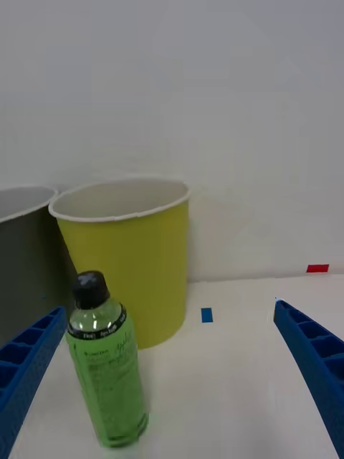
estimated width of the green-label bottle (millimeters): 61
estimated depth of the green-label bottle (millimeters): 258
